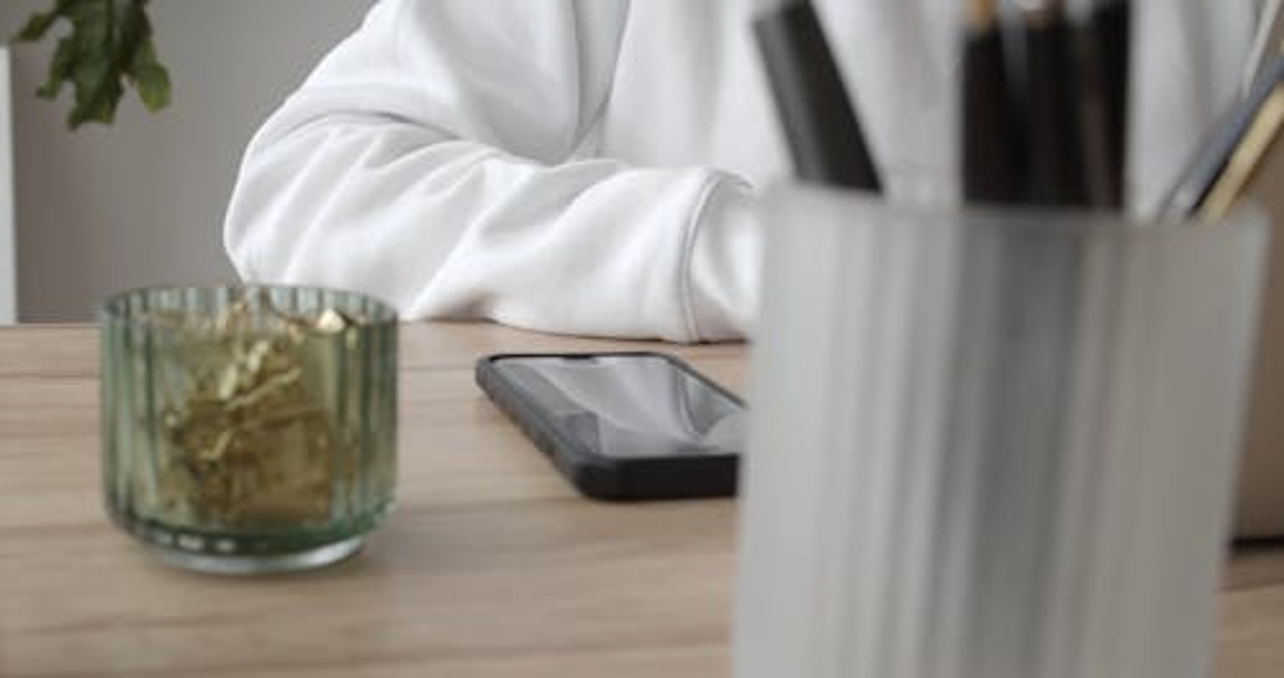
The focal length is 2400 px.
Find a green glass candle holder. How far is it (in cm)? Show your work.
Position in the image: (250, 422)
Edge pixels: (104, 401), (394, 445)
Size in pixels = √((394 - 104)² + (445 - 401)²) = 293 px
Actual size ≈ 7.8 cm
Depth = focal length · actual size / size in pixels = 2400 · 7.8 / 293 = 63.9 cm
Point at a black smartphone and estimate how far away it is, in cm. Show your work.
Position in the image: (622, 422)
Edge pixels: (478, 378), (738, 455)
Size in pixels = √((738 - 478)² + (455 - 378)²) = 271 px
Actual size ≈ 8.6 cm
Depth = focal length · actual size / size in pixels = 2400 · 8.6 / 271 = 76.2 cm
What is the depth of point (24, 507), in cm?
68.9
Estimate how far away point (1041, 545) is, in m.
0.511
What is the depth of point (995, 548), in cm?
51.2
